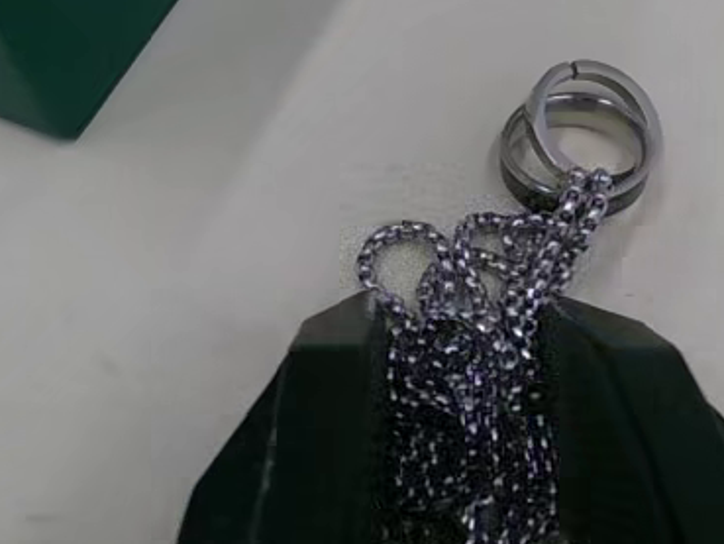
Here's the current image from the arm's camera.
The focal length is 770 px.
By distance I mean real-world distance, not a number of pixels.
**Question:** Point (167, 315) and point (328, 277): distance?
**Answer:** Best guess: 2.3 cm.

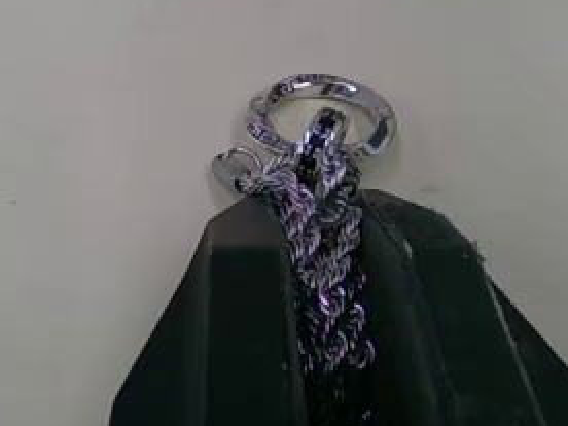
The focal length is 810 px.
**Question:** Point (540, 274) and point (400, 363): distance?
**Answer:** Best guess: 4.5 cm.

